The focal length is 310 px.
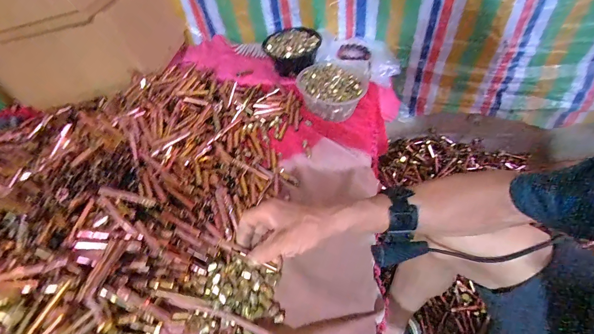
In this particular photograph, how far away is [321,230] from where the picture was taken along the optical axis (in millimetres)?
388

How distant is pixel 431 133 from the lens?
1.28 metres

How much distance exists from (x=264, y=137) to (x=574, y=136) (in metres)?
1.16

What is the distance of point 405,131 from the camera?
1299mm

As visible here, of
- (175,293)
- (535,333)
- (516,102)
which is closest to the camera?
(175,293)

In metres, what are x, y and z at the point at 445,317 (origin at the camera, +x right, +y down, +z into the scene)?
(0.376, 0.381, 0.791)

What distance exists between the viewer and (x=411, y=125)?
1255 mm

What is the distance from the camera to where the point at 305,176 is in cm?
63.1

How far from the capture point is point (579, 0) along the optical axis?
80.3 centimetres

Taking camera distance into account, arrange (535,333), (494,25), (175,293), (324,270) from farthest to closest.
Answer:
1. (494,25)
2. (535,333)
3. (324,270)
4. (175,293)

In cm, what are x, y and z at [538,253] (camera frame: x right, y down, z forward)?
(33.2, 11.9, 42.9)

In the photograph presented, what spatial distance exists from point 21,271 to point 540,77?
4.242 ft

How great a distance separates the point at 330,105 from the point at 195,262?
423mm

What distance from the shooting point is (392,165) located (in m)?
1.11

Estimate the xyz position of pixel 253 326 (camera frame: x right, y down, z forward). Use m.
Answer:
(-0.061, 0.223, 0.437)

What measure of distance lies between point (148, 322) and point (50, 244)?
0.568 ft

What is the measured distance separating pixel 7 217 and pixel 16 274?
0.296 feet

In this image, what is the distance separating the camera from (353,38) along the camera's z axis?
99.1 centimetres

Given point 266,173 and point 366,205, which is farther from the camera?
point 266,173

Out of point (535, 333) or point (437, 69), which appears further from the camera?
point (437, 69)

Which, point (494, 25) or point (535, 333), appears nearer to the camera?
point (535, 333)

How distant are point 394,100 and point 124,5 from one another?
82.0cm

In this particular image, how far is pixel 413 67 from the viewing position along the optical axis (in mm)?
1065
